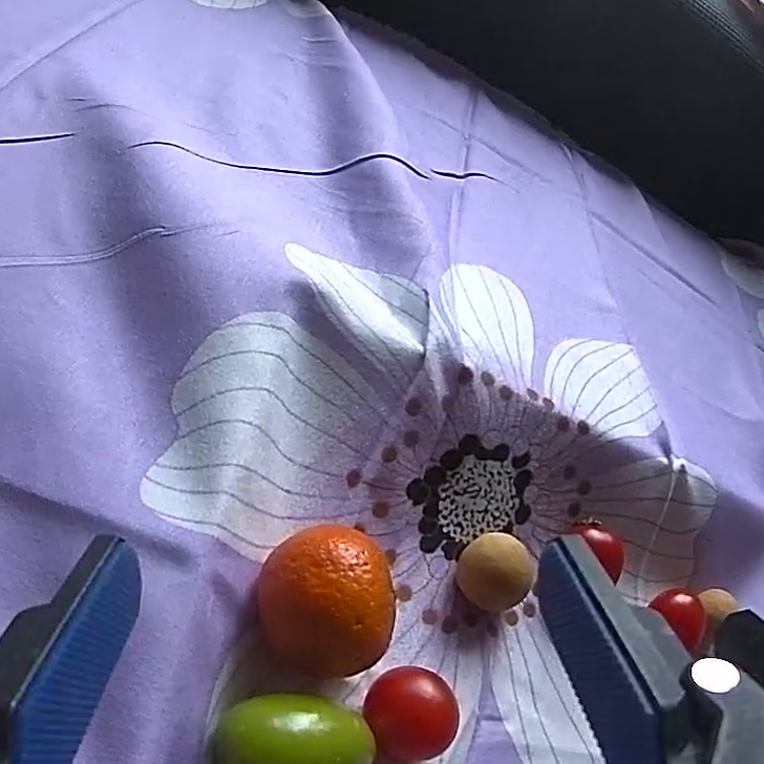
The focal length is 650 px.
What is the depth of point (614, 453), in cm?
23.8
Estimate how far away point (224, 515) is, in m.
0.158
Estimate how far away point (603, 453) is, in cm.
23.7
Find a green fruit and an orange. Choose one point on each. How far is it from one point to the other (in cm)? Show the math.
Green fruit: pixel (297, 755), depth: about 13.1 cm
Orange: pixel (326, 584), depth: about 15.1 cm
Offset in the image plane: about 3.8 cm
Depth offset = 15.1 - 13.1 = 2.0 cm
Distance = sqrt(offset in the image plane^2 + depth offset^2) = sqrt(3.8^2 + 2.0^2) = 4.3 cm
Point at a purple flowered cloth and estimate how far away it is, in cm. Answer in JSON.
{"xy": [76, 233], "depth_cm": 21.9}
